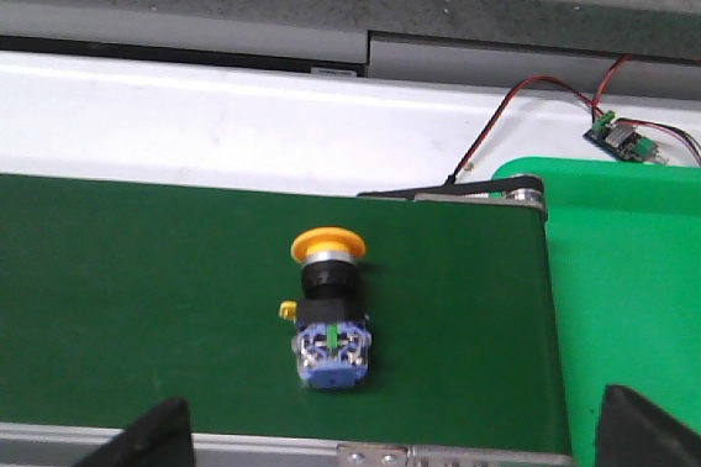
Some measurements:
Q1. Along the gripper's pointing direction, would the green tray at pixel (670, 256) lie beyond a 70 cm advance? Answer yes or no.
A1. No.

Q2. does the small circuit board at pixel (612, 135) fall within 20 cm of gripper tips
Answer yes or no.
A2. No.

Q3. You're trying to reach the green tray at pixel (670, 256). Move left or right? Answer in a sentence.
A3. Relative to the gripper, the green tray at pixel (670, 256) is on the right.

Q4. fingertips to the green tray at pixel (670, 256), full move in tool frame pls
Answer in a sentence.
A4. The fingertips will meet the green tray at pixel (670, 256) after a gripper-frame move of 18.9 cm to the right, 6.8 cm down and 30.6 cm forward.

